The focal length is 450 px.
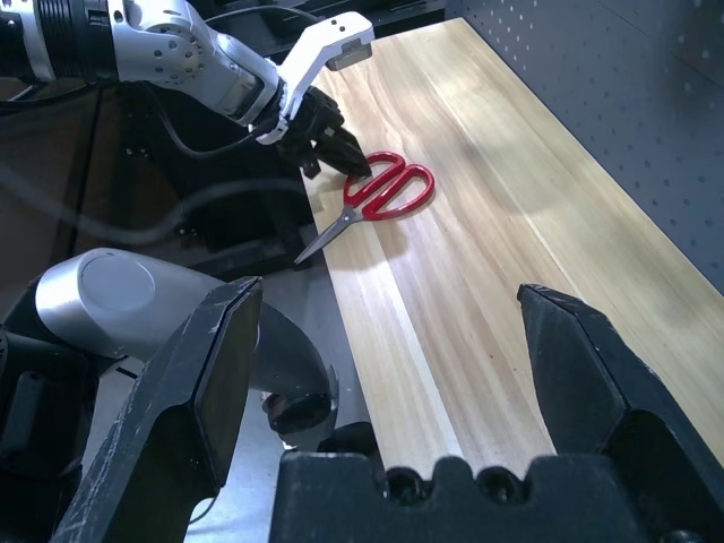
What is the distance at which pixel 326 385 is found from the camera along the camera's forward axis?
59.6 centimetres

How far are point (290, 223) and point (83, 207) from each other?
2.762ft

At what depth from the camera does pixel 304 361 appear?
53.8cm

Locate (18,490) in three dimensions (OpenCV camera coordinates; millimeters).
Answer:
(-191, 124, 256)

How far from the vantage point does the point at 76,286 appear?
13.45 inches

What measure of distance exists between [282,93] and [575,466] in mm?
380

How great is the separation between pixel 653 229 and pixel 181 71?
40.6cm

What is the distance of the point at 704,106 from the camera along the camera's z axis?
313 millimetres

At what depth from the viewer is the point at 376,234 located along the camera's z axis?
42.5 centimetres

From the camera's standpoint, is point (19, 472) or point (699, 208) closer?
point (19, 472)

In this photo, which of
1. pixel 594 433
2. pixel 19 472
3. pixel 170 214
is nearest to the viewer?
pixel 594 433

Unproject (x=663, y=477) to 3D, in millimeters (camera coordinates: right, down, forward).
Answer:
(51, 34, 73)

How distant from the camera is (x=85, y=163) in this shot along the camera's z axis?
5.182 feet

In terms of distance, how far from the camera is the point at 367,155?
494 millimetres

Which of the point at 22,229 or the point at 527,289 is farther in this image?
the point at 22,229

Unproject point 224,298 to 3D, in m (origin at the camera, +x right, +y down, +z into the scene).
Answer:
(-0.030, 0.006, 0.104)

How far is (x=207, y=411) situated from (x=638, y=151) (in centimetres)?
43.1

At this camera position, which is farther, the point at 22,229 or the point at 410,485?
the point at 22,229

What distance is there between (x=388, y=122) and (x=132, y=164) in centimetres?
131.6

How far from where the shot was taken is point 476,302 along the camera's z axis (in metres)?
0.37

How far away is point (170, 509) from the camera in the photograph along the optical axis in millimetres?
75

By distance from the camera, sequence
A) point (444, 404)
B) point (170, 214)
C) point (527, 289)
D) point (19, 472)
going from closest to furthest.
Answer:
1. point (527, 289)
2. point (19, 472)
3. point (444, 404)
4. point (170, 214)

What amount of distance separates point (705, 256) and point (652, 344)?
88mm
